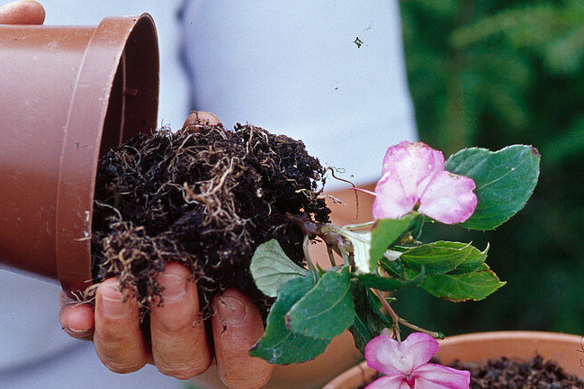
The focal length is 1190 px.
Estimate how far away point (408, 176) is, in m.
0.412
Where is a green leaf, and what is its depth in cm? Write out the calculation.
Pixel: (497, 181)
Edges: (467, 227), (523, 144)
Apparent span = √((523 − 467)² + (227 − 144)²) = 100 px
Actual span ≈ 3.5 cm
Depth = focal length × actual span ÷ apparent span = 1190 × 3.5 ÷ 100 = 41.6 cm
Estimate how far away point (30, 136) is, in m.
0.435
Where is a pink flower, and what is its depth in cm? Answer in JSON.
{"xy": [410, 386], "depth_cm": 43.4}
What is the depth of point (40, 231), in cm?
44.0
